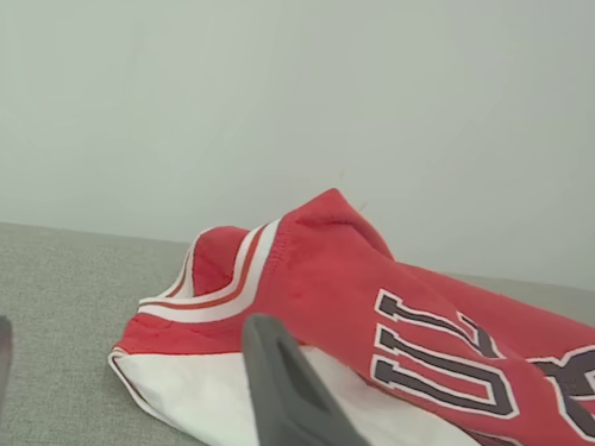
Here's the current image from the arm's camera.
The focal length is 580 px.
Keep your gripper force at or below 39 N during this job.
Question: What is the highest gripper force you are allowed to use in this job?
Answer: The highest gripper force allowed is 39 N.

Question: How far off is pixel 555,163 from the garment @ 487,388? A rough figure will do.
Answer: 505 millimeters

Question: How much farther than pixel 160,435 is pixel 150,270 from the camera? A rough figure will do.
Answer: 148 millimeters

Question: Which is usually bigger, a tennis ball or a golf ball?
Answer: A tennis ball is bigger than a golf ball.

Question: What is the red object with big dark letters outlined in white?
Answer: It is a piece of clothing that looks like a sports jersey.

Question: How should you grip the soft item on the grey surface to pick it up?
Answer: Pinch a raised fold gently and lift slowly

Question: Which is farther out, pixel 546,239 or the garment @ 487,388?
Answer: Pixel 546,239

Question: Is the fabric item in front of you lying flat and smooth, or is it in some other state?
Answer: Crumpled and bunched up

